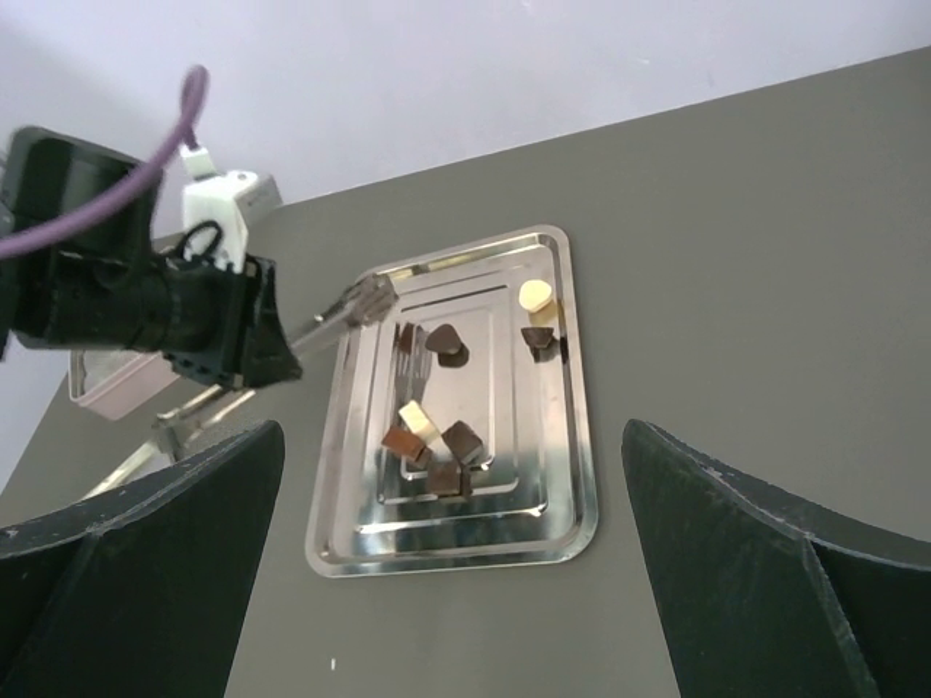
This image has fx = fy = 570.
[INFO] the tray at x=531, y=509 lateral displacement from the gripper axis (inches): right: 2.2
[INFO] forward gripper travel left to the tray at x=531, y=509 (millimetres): 117
